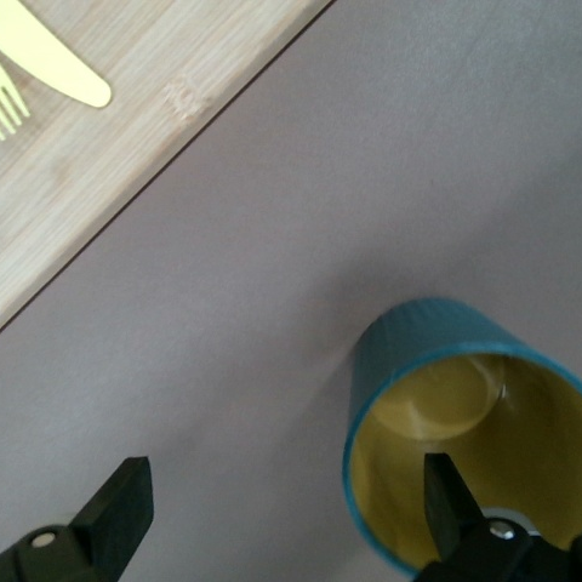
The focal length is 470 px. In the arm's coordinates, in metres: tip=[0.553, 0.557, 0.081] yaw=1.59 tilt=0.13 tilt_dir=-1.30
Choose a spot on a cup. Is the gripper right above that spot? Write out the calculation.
Cup: at (480, 450)
Spot straight below the gripper: (315, 387)
Error right in the picture: about 0.081 m
Error up in the picture: about -0.024 m
Picture right, in the arm's axes = (cos(yaw), sin(yaw)) = (cos(1.59), sin(1.59)) = (-0.019, 1.000)
Picture up, in the arm's axes = (-sin(yaw), cos(yaw)) = (-1.000, -0.019)
Move = error right * picture right + error up * picture up = 0.081 * (-0.019, 1.000) + (-0.024) * (-1.000, -0.019) = (0.022, 0.081) m
New position = tip + move = (0.553, 0.557) + (0.022, 0.081) = (0.575, 0.638) m
Distance to move = sqrt(0.022^2 + 0.081^2) = 0.084 m
Lined up (within 0.02 m)? 0.084 >= 0.02, so no
